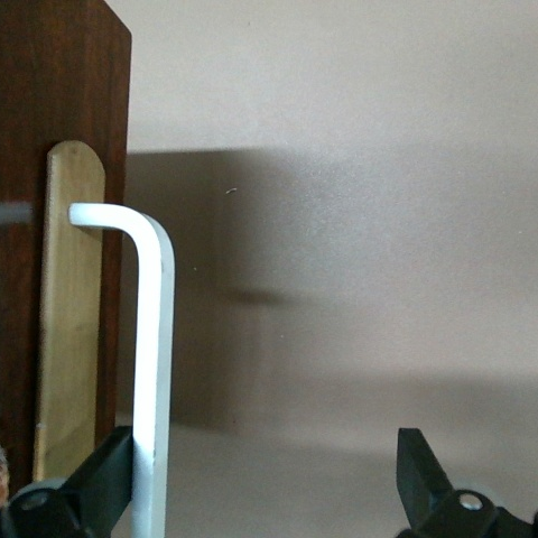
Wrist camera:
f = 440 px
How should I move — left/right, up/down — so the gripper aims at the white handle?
left: 0.034 m and up: 0.069 m
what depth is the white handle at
0.135 m
